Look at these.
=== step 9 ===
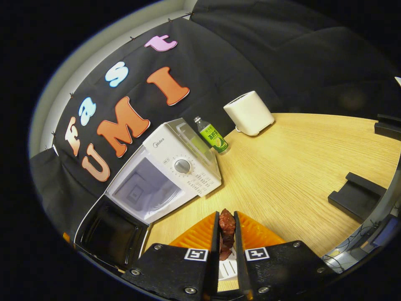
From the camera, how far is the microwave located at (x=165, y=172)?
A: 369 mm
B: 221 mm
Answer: A
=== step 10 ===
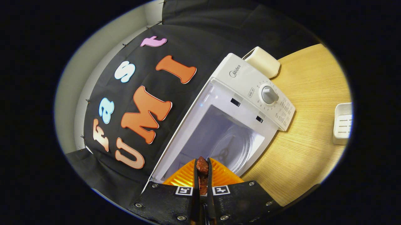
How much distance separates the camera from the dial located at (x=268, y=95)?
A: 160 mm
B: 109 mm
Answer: A
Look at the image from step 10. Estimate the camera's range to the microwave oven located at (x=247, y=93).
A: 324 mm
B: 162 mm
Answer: B
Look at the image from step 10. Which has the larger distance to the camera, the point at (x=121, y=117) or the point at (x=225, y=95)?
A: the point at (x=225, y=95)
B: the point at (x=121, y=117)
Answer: B
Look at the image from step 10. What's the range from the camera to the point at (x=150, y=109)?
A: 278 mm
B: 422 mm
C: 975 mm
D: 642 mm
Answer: D
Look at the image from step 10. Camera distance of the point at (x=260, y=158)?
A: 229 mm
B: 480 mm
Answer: A
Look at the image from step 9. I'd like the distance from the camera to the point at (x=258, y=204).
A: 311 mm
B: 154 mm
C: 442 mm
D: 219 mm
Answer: D
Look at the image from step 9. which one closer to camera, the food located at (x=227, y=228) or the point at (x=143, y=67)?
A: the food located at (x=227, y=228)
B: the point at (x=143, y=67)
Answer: A
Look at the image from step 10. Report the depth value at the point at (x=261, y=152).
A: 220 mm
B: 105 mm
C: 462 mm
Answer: A
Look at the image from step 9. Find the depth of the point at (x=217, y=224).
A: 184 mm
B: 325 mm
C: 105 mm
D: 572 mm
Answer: C
